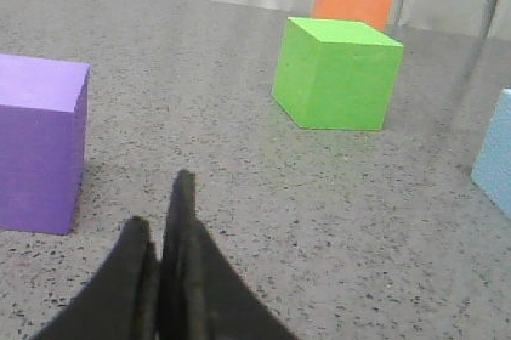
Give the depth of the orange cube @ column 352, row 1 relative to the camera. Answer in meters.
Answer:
0.575
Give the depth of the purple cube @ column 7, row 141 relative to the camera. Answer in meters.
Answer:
0.244
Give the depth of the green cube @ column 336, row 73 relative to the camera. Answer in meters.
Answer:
0.392
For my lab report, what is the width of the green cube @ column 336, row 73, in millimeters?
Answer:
82
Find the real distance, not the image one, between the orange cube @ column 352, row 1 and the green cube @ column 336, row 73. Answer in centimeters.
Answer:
21.3
